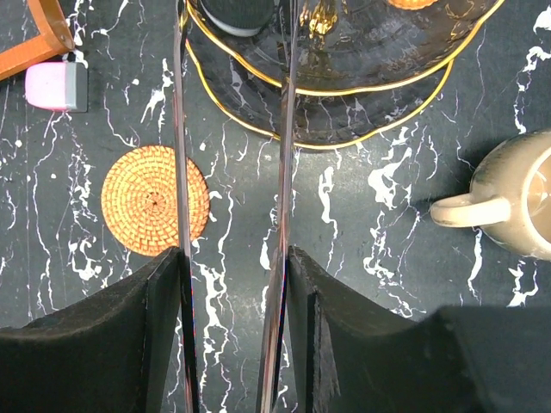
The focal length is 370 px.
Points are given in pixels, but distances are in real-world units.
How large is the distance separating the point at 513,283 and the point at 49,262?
0.454 metres

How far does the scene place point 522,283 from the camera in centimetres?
36.0

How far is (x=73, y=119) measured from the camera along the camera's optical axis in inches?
14.00

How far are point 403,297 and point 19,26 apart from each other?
456mm

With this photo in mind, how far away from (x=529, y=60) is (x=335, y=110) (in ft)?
0.580

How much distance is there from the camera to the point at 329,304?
0.280 feet

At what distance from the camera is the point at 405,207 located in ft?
1.170

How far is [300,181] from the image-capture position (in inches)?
14.04

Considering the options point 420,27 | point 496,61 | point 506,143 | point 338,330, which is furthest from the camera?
point 496,61

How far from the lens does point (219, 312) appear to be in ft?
1.202

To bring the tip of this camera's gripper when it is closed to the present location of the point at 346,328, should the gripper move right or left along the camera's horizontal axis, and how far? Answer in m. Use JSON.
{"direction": "right", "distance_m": 0.029}

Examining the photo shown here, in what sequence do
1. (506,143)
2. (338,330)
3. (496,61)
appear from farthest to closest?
1. (496,61)
2. (506,143)
3. (338,330)

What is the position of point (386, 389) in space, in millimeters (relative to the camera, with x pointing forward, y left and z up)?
(48, -14, -23)

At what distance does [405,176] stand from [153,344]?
30.5cm

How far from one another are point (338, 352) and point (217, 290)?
317 mm

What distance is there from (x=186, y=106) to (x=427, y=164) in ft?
0.762

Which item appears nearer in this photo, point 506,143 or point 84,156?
point 506,143

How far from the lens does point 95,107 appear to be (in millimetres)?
355

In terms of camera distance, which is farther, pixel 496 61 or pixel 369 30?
pixel 496 61

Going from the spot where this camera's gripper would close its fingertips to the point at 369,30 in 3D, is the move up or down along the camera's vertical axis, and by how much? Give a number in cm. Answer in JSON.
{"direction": "up", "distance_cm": 12.2}

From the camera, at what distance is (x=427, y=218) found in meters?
0.357

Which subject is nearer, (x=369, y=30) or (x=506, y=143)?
(x=369, y=30)

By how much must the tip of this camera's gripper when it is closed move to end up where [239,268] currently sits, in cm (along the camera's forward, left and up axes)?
(21.5, 1.8, -4.1)

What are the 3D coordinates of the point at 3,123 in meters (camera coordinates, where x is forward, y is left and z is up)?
(0.357, 0.274, 0.084)

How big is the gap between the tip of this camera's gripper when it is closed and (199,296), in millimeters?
236

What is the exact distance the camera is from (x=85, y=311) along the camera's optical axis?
80 millimetres

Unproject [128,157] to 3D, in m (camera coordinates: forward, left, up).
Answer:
(0.352, 0.142, 0.047)
